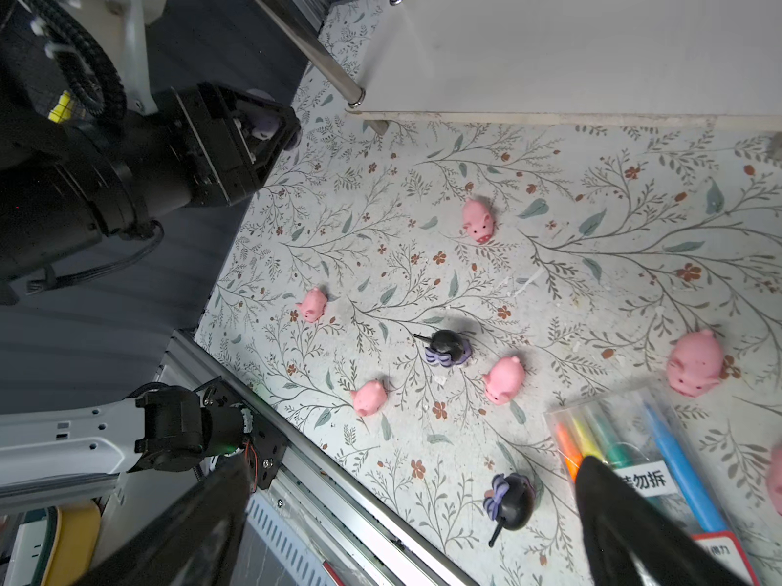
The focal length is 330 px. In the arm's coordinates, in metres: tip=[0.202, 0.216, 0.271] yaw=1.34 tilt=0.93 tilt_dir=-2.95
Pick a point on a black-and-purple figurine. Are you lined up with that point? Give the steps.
Black-and-purple figurine: pixel (447, 350)
Going straight down, the gripper lands at: (545, 431)
Offset right in the picture ≈ -0.077 m
Offset up in the picture ≈ 0.071 m
Picture right, in the arm's axes = (cos(yaw), sin(yaw)) = (cos(1.34), sin(1.34)) = (0.229, 0.973)
Picture up, in the arm's axes = (-sin(yaw), cos(yaw)) = (-0.973, 0.229)
Move = offset right * picture right + offset up * picture up = -0.077 * (0.229, 0.973) + 0.071 * (-0.973, 0.229) = (-0.087, -0.059) m
Goal = tip + move = (0.202, 0.216) + (-0.087, -0.059) = (0.115, 0.157) m
Distance to move = sqrt((-0.087)^2 + (-0.059)^2) = 0.105 m
Lined up (within 0.02 m)? 0.105 >= 0.02, so no
